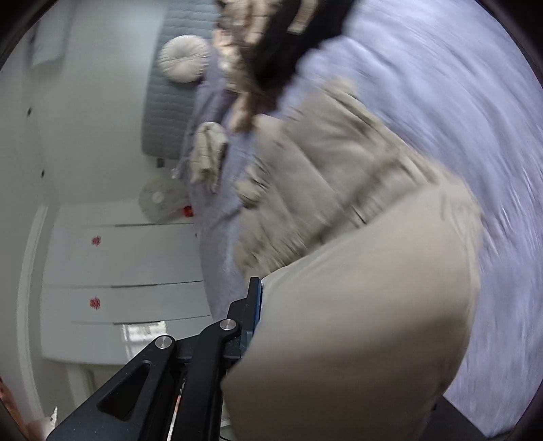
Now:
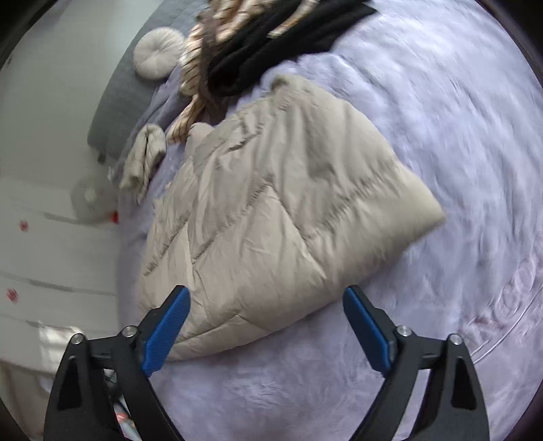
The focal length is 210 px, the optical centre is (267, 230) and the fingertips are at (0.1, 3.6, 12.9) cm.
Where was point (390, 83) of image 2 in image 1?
[396, 58]
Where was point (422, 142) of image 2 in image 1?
[429, 106]
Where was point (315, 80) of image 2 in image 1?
[342, 65]
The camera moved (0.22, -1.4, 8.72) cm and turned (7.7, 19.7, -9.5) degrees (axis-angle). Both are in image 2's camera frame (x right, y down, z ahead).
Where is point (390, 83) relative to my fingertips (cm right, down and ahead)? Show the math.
Match in image 1: (396, 58)
Lens distortion: too large to triangulate
Depth by eye ≈ 14.3 cm
Right of the camera ≈ 12.4 cm
Down from the camera ≈ -14.8 cm
From the fingertips = (right, down, depth) - fingertips = (12.4, -14.8, 14.3) - (0.1, 3.6, 12.9) = (12.3, -18.4, 1.4) cm
Between the fingers? no
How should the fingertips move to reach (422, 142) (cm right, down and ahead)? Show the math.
Match in image 1: (429, 106)
Lens distortion: too large to triangulate
Depth by eye ≈ 12.7 cm
Right of the camera ≈ 12.9 cm
Down from the camera ≈ -7.4 cm
From the fingertips = (right, down, depth) - fingertips = (12.9, -7.4, 12.7) - (0.1, 3.6, 12.9) = (12.8, -11.0, -0.2) cm
Between the fingers? no
